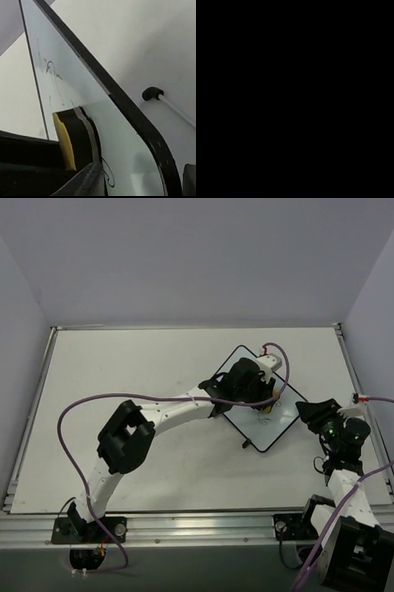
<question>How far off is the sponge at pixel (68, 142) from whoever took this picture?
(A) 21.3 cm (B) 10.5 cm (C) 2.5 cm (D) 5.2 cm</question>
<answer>(A)</answer>
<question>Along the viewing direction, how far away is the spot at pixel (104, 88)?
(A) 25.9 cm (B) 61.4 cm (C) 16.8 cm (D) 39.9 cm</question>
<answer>(C)</answer>
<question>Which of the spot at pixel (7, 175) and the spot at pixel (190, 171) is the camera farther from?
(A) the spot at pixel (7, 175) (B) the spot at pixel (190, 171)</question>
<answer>(A)</answer>
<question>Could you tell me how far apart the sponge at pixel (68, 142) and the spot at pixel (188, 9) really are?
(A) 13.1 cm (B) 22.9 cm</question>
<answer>(B)</answer>
